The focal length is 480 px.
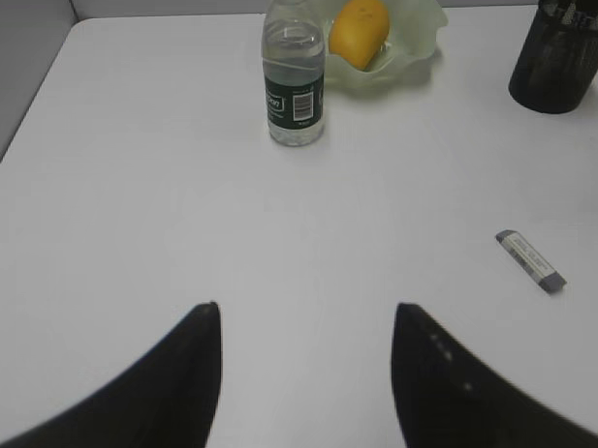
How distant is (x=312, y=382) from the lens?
0.344 metres

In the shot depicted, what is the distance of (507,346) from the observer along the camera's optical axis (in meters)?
0.360

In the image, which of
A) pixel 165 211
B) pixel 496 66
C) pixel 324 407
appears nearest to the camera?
pixel 324 407

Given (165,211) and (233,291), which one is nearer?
(233,291)

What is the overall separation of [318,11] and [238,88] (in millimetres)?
170

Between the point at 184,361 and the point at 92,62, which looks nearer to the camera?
the point at 184,361

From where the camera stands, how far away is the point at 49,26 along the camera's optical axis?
587 mm

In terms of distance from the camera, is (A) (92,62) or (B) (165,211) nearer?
(B) (165,211)

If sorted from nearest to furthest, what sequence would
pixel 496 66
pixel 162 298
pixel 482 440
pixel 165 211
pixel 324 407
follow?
pixel 482 440 → pixel 324 407 → pixel 162 298 → pixel 165 211 → pixel 496 66

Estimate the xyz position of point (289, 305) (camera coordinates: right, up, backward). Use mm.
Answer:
(-8, -65, -382)

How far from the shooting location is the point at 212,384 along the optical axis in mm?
111

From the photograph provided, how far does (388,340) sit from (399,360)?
0.858 feet

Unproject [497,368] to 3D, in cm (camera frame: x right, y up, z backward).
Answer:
(14.3, -10.4, -35.0)

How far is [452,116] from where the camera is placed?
1.713ft

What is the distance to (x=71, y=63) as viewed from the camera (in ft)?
1.948

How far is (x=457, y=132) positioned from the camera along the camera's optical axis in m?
0.507

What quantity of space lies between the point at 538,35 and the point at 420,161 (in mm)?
175

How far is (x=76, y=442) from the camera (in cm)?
6.4

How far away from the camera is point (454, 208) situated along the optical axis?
44.2 cm

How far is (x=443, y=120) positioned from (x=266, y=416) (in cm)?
35.7

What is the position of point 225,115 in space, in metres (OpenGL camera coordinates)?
(-0.082, 0.121, -0.529)

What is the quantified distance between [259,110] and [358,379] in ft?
1.037

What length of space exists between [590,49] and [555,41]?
33 mm
